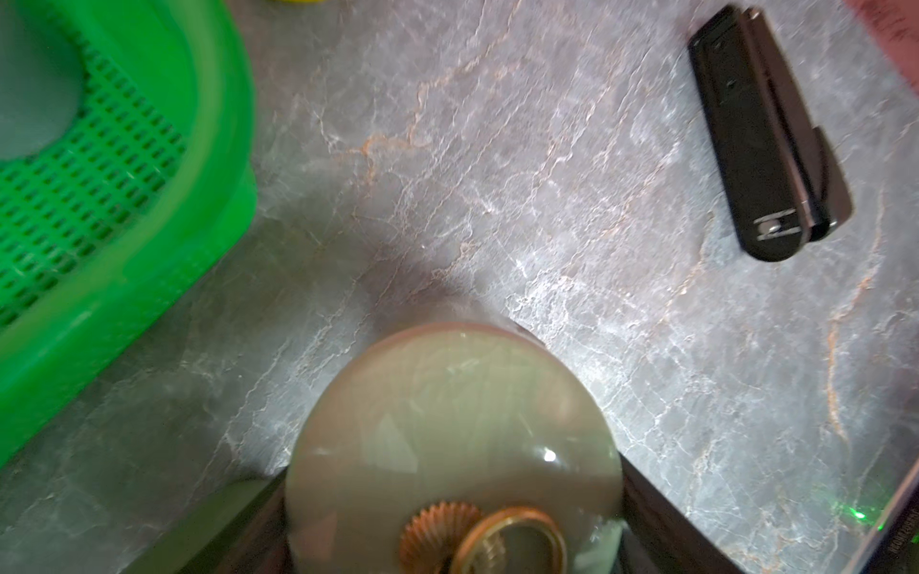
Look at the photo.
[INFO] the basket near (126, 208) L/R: left
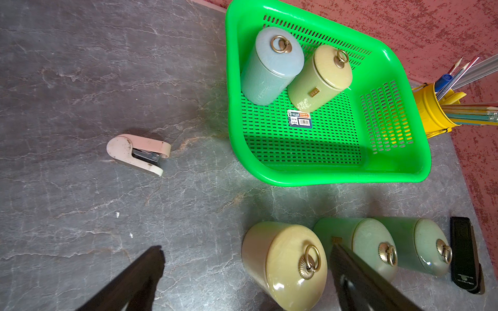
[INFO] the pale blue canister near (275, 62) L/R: right
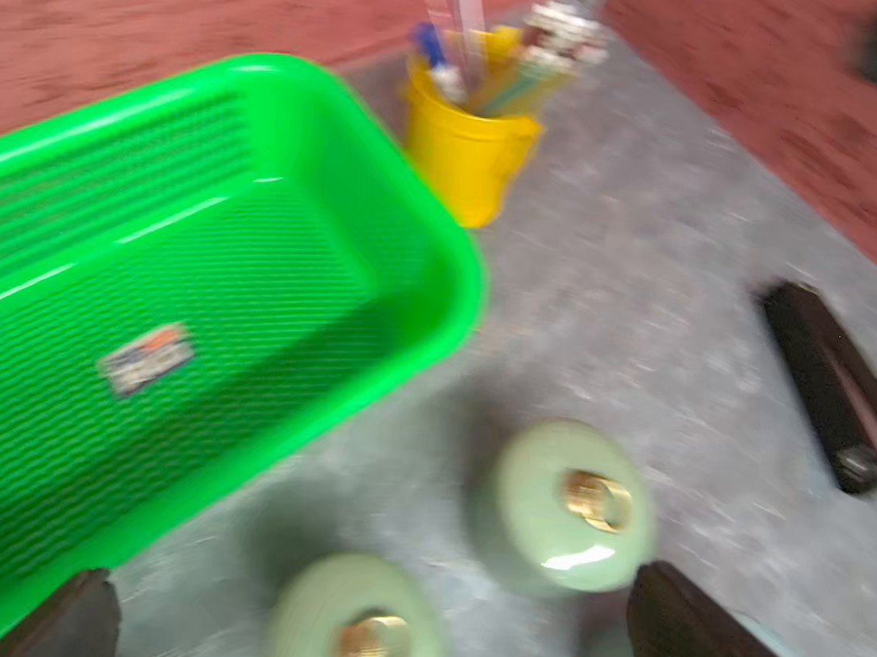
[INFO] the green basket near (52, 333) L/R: left
